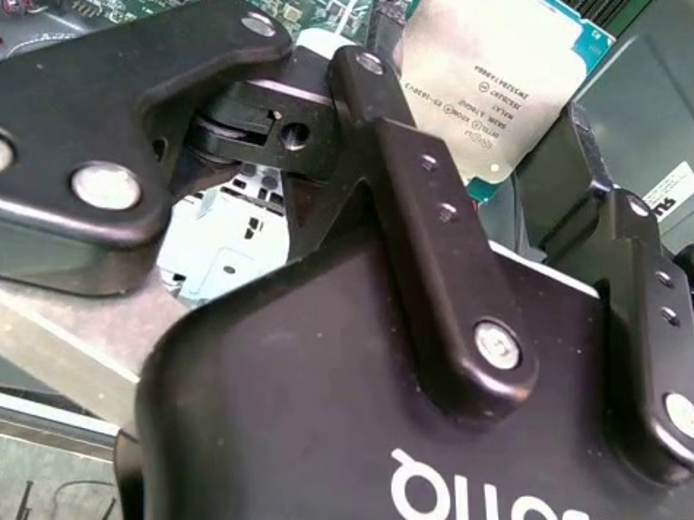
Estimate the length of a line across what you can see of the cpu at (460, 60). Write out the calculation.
Actual span ≈ 4.1 cm
Edge pixels: (406, 23), (553, 124)
Apparent span = sqrt((553 - 406)^2 + (124 - 23)^2) = 178 px
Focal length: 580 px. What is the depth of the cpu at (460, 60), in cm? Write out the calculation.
Distance = focal length * actual span / apparent span = 580 * 4.1 / 178 = 13.4 cm
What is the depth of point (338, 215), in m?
0.089
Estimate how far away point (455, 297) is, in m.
0.063
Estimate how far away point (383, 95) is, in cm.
9.6
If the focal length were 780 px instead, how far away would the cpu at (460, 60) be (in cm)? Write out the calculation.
Distance = focal length * actual span / apparent span = 780 * 4.1 / 178 = 18.0 cm
